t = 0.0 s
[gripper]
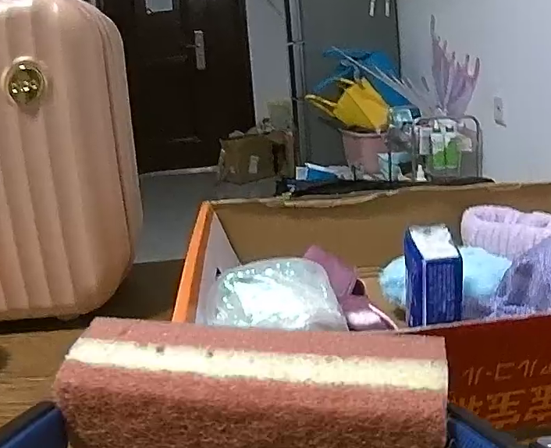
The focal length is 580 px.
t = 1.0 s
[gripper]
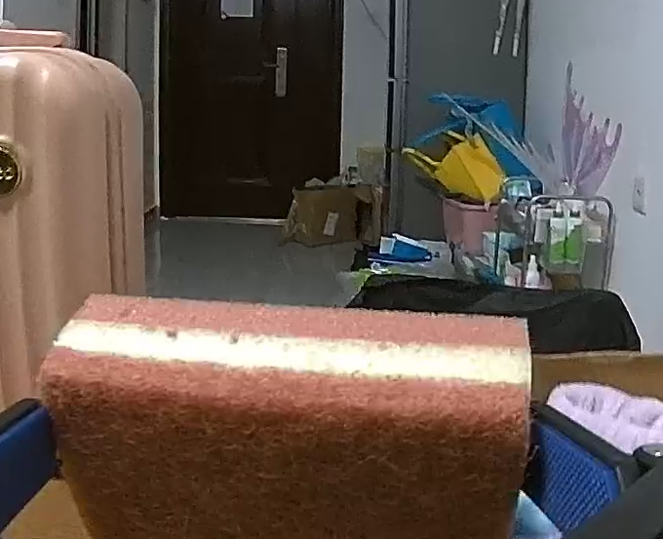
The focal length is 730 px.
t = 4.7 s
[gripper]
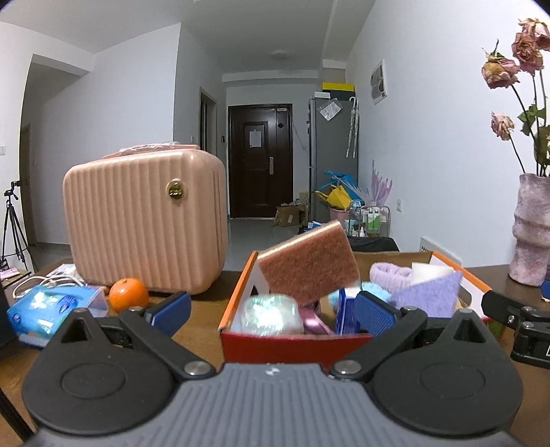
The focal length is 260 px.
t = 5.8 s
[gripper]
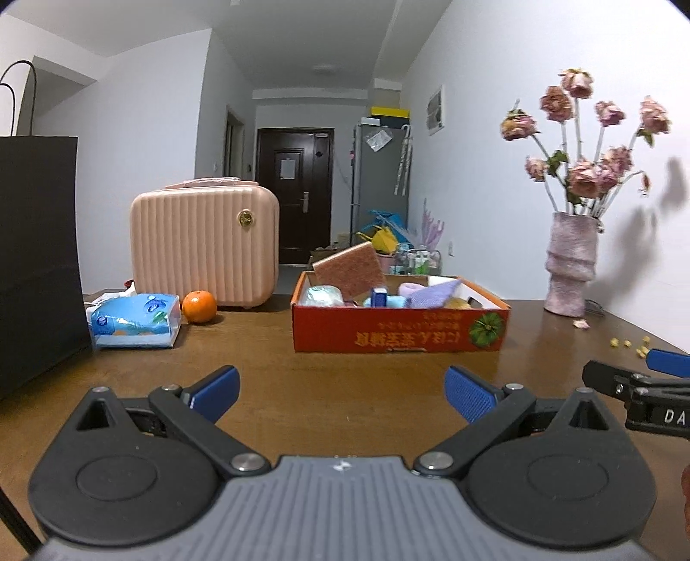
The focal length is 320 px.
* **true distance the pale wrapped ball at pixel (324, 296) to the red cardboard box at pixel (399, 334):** 118 mm
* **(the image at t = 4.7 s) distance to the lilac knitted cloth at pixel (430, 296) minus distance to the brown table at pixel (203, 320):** -123 mm
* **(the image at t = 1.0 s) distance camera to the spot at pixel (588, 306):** 1105 mm
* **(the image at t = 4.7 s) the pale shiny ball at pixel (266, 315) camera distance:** 223 mm
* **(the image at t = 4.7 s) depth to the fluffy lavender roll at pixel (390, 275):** 358 mm
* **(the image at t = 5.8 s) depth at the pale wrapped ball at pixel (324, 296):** 447 mm
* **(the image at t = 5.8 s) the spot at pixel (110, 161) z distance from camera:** 2331 mm
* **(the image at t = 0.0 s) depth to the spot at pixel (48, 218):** 371 mm
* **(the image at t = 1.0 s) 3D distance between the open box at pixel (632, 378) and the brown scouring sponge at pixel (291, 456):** 350 mm
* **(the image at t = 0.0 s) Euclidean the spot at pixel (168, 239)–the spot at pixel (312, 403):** 3004 mm
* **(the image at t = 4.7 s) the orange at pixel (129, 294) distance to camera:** 318 mm
